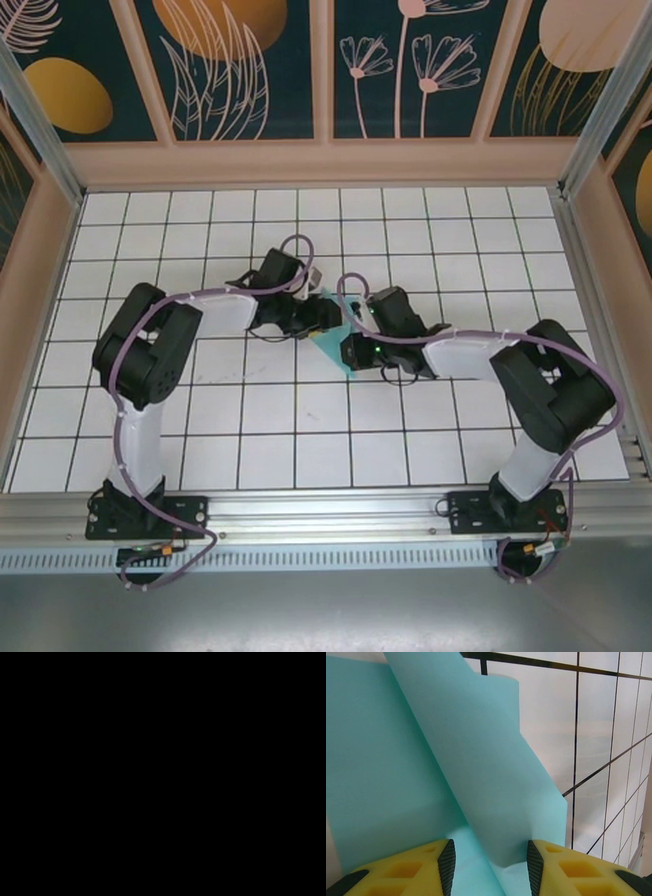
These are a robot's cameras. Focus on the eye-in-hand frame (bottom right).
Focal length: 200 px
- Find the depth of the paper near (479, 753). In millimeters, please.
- 85 mm.
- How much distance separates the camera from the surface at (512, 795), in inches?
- 3.8 in.
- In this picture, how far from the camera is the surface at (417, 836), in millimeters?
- 84 mm.
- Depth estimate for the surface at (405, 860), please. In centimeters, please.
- 7.0 cm.
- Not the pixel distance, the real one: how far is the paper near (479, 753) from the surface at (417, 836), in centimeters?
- 4.3 cm.
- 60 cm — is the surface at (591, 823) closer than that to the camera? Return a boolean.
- True
